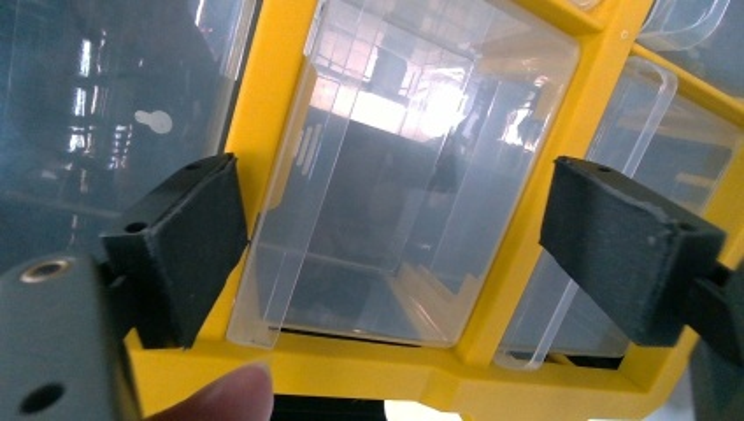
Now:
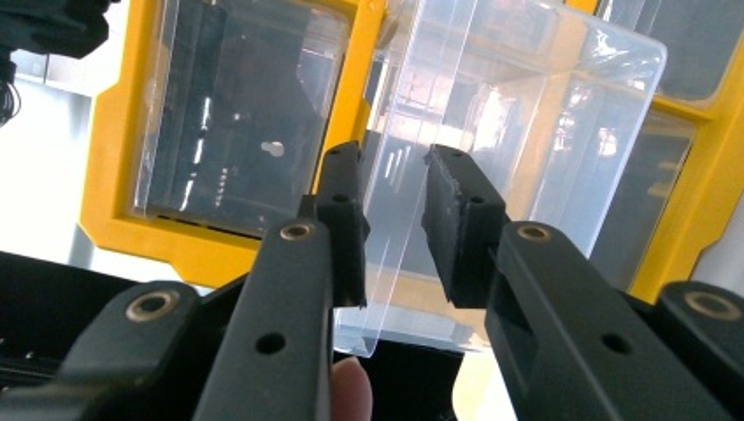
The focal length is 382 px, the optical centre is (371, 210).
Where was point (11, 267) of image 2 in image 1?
out of view
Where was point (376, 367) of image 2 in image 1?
hidden
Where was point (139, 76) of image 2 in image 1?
out of view
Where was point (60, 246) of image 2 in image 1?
out of view
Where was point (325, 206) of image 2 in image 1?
on the gripper
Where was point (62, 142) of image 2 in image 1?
out of view
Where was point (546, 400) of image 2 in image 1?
on the gripper
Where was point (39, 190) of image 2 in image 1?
out of view
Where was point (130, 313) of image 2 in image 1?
on the gripper
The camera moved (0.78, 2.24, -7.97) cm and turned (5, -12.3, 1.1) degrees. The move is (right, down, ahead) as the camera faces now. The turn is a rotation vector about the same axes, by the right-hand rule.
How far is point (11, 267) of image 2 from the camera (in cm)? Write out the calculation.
Match in image 1: out of view, so can't triangulate
Depth ≈ 109.5 cm
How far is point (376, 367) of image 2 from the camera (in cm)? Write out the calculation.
Match in image 1: hidden, so can't triangulate
Depth ≈ 124.2 cm
